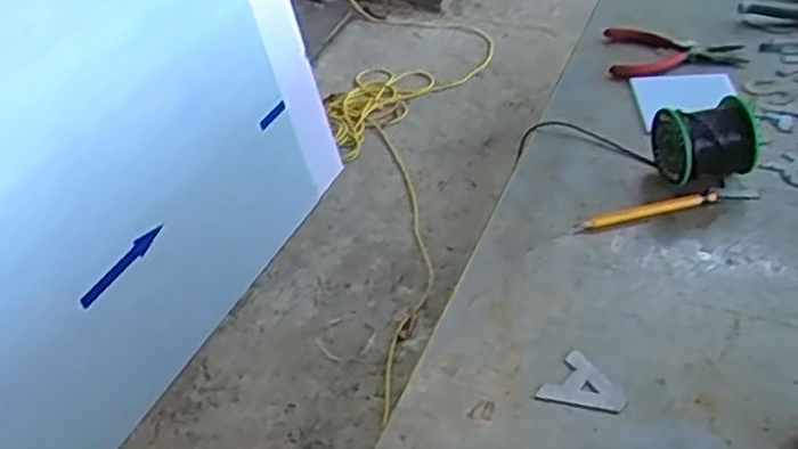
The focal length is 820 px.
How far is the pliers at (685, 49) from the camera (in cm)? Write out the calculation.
Opposite edges: (615, 64), (746, 63)
Physical span parallel to the image plane ≈ 15.5 cm
Apparent span = √((746 − 615)² + (64 − 63)²) = 131 px
Depth = focal length × physical span ÷ apparent span = 820 × 15.5 ÷ 131 = 97.0 cm
